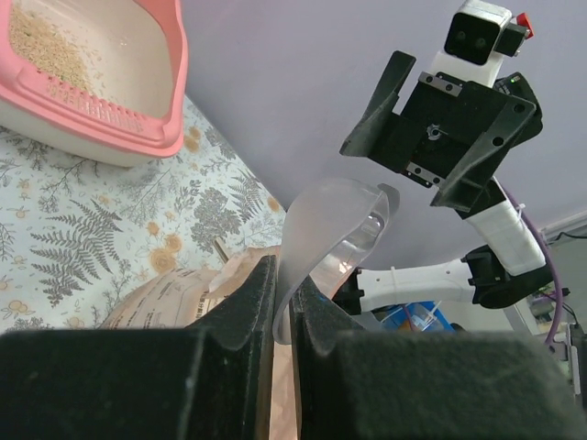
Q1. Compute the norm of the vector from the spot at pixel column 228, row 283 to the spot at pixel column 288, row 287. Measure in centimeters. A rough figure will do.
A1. Approximately 23 cm

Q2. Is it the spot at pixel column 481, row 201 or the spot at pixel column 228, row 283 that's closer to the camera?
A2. The spot at pixel column 228, row 283

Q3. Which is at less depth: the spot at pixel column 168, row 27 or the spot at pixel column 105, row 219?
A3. The spot at pixel column 105, row 219

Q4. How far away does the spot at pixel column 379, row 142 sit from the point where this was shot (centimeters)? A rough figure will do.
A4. Approximately 36 cm

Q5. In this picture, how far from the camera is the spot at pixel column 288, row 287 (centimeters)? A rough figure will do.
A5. Approximately 12 cm

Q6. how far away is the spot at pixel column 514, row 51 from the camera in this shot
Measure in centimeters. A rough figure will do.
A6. Approximately 31 cm

